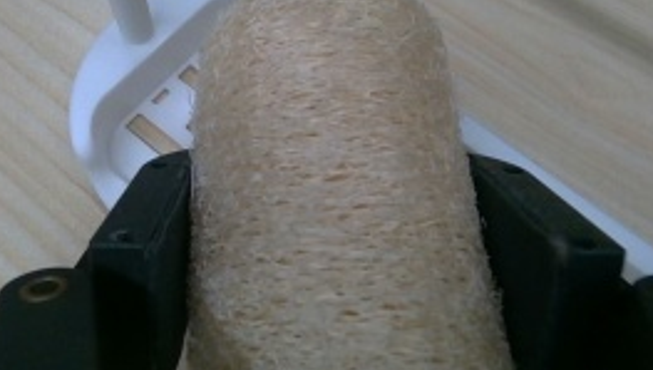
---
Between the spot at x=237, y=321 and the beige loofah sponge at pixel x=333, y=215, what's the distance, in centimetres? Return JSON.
{"result_cm": 1.7}
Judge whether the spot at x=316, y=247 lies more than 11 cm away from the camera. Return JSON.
{"result": false}
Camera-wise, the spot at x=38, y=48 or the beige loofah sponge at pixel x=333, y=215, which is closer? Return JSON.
{"result": "beige loofah sponge at pixel x=333, y=215"}
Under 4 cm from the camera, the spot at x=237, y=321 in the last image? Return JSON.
{"result": false}
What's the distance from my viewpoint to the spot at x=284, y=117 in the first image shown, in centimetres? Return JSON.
{"result_cm": 6.7}
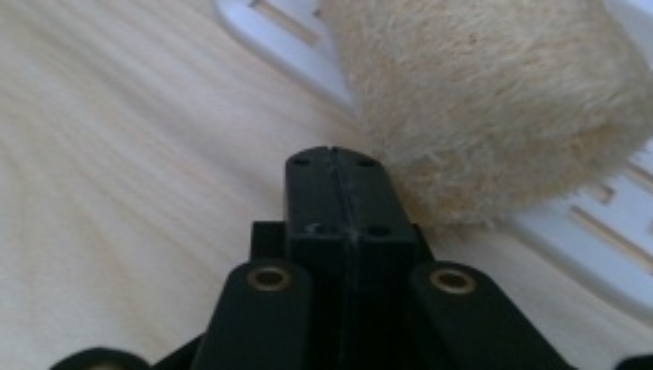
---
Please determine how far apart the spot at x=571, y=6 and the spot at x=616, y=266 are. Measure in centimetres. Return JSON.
{"result_cm": 6.0}
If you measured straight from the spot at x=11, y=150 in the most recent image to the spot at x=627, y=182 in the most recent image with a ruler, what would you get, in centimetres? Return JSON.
{"result_cm": 15.0}
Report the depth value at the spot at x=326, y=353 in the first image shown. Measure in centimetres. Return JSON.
{"result_cm": 5.9}
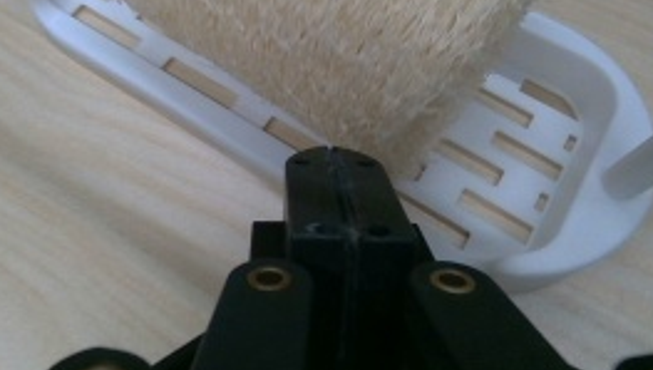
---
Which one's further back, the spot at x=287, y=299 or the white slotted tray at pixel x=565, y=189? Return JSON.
{"result": "white slotted tray at pixel x=565, y=189"}
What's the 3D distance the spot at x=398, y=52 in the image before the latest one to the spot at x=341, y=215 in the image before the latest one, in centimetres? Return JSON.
{"result_cm": 3.9}
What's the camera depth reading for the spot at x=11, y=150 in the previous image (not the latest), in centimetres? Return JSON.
{"result_cm": 12.8}
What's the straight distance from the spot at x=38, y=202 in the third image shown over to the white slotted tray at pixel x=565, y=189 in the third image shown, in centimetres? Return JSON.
{"result_cm": 12.0}
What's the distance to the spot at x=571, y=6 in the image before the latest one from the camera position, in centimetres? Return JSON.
{"result_cm": 9.7}
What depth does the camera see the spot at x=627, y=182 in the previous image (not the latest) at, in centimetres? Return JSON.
{"result_cm": 13.4}
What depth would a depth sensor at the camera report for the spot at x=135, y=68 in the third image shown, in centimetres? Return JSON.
{"result_cm": 13.1}
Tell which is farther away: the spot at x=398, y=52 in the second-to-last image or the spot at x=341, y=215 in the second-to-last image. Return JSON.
{"result": "spot at x=398, y=52 in the second-to-last image"}
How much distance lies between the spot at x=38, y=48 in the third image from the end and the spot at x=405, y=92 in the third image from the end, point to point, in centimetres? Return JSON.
{"result_cm": 10.5}
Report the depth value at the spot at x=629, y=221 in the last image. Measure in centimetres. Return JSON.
{"result_cm": 11.4}
